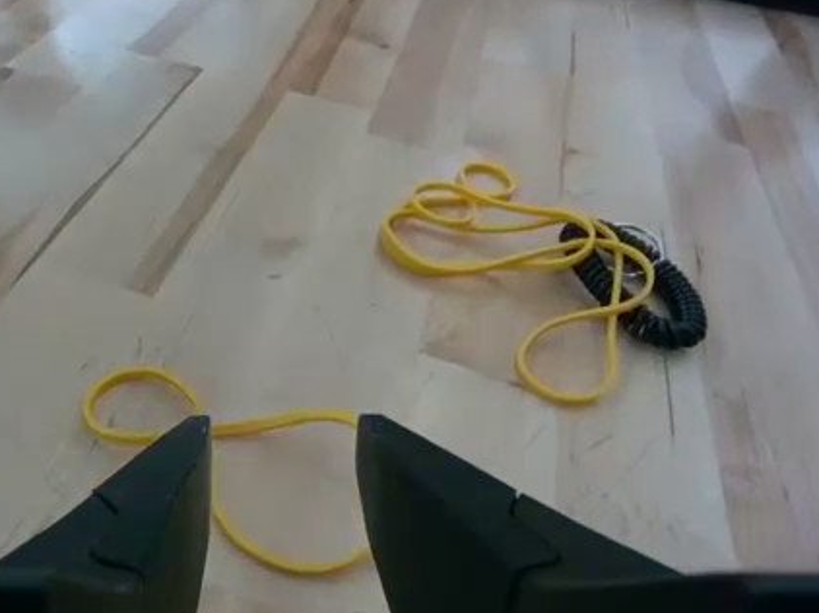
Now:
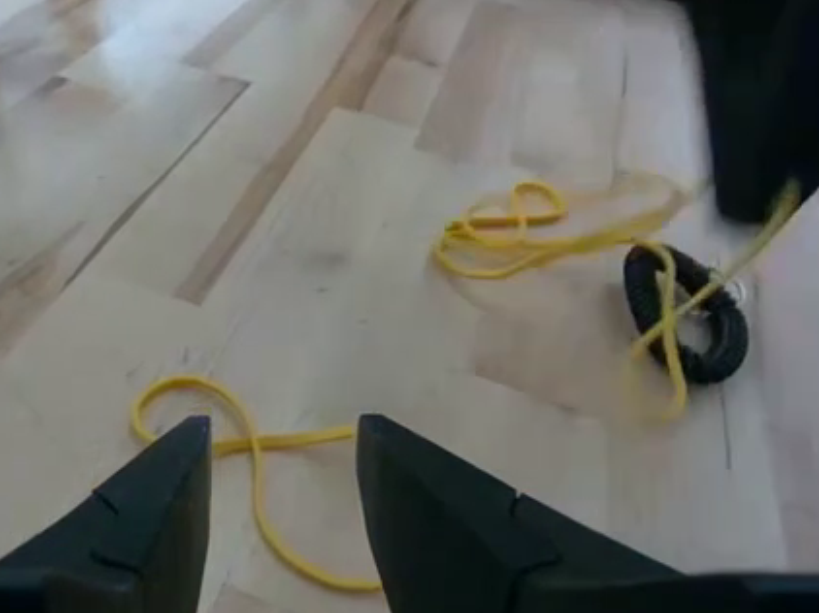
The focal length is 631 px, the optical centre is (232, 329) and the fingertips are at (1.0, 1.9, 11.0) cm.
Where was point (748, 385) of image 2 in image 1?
[692, 355]
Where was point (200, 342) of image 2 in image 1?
[154, 333]
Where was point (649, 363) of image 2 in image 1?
[596, 338]
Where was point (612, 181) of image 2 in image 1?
[561, 159]
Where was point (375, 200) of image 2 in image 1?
[328, 184]
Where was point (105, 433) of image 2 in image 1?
[57, 428]
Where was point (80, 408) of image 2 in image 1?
[32, 404]
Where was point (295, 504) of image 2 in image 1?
[246, 490]
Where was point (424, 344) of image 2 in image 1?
[376, 327]
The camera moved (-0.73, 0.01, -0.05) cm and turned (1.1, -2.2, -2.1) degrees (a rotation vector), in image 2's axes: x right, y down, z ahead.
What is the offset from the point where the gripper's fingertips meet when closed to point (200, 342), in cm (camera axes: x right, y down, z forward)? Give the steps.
Same point in image 1: (154, 333)
Lens distortion: small
With the camera's turn undone = (154, 333) rotated by (-1.1, 2.2, 2.1) degrees = (178, 343)
Parallax in x = 178 − 200 = -22 px
Pixels from centre = 178 − 232 = -54 px
Depth = (focal length × move right − pixels from centre × move ahead) / parallax = (631 × (-0.73) − (-54) × (-0.05)) / (-22) = (-460.63 − 2.7) / (-22) = -463.33 / (-22) = 21.1 cm
Right of the camera = (x − centre x) × depth / focal length = (200 − 232) × 21.1 / 631 = -1.1 cm
Down from the camera = (y − centre y) × depth / focal length = (342 − 329) × 21.1 / 631 = 0.4 cm
From the fingertips = (right, down, depth) − fingertips = (-1.1, 0.4, 21.1) − (1.0, 1.9, 11.0) = (-2.1, -1.5, 10.1) cm
Would closing now pinch that exact spot? no
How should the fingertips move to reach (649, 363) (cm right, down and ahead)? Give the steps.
Same point in image 1: (596, 338)
Lens distortion: small
With the camera's turn undone = (596, 338) rotated by (-1.1, 2.2, 2.1) degrees = (628, 365)
Parallax in x = 628 − 649 = -21 px
Pixels from centre = 628 − 232 = 396 px
Depth = (focal length × move right − pixels from centre × move ahead) / parallax = (631 × (-0.73) − 396 × (-0.05)) / (-21) = (-460.63 − (-19.8)) / (-21) = -440.83 / (-21) = 21.0 cm
Right of the camera = (x − centre x) × depth / focal length = (649 − 232) × 21.0 / 631 = 13.9 cm
Down from the camera = (y − centre y) × depth / focal length = (363 − 329) × 21.0 / 631 = 1.1 cm
From the fingertips = (right, down, depth) − fingertips = (13.9, 1.1, 21.0) − (1.0, 1.9, 11.0) = (12.9, -0.8, 10.0) cm
Would closing now pinch that exact spot? no
